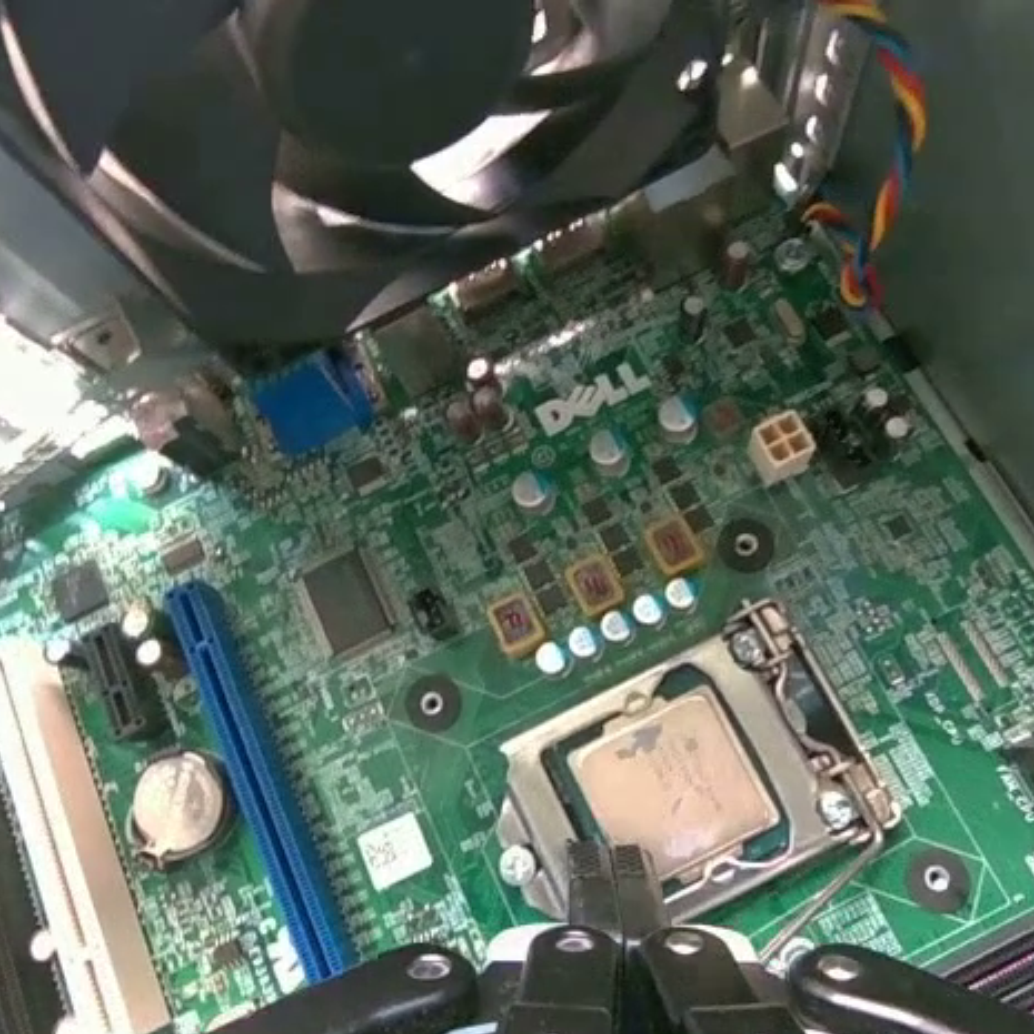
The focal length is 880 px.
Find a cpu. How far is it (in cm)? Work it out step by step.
Position in the image: (672, 774)
Edges: (598, 825), (743, 749)
Span in the image = sqrt((743 - 598)^2 + (825 - 749)^2) = 164 px
Actual span ≈ 3.2 cm
Distance = focal length * actual span / span in the image = 880 * 3.2 / 164 = 17.2 cm
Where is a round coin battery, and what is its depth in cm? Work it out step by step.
Position in the image: (181, 808)
Edges: (182, 750), (182, 861)
Span in the image = 861 - 750 = 111 px
Actual span ≈ 2.2 cm
Distance = focal length * actual span / span in the image = 880 * 2.2 / 111 = 17.4 cm
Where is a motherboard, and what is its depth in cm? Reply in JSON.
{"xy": [514, 512], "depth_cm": 19.7}
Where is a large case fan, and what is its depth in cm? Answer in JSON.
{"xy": [381, 134], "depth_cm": 11.9}
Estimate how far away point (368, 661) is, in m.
0.19
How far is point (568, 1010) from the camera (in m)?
0.09
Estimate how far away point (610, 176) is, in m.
0.15
